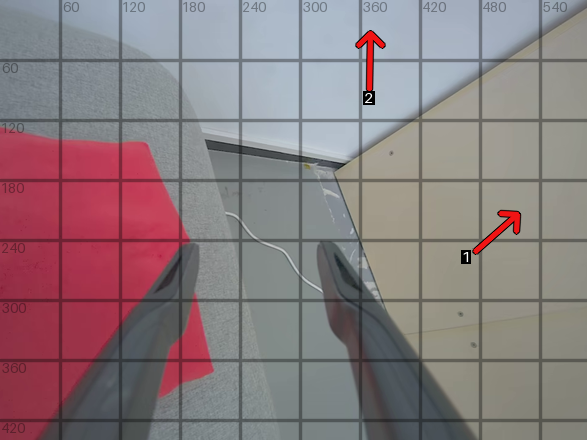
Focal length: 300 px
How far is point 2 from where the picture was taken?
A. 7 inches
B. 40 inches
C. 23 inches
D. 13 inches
C

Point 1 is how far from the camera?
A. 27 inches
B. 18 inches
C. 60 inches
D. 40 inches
A

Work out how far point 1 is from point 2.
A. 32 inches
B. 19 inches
B

